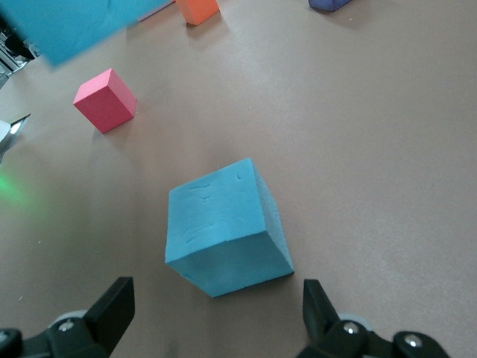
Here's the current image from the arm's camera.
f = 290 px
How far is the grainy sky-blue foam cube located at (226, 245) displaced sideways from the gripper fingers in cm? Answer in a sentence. The lateral shift required before the jaws line up with the grainy sky-blue foam cube located at (226, 245) is 0.3 cm to the right.
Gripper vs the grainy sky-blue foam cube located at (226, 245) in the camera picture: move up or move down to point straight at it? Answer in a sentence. Aiming the end effector at the grainy sky-blue foam cube located at (226, 245) requires, in the camera image, a move up.
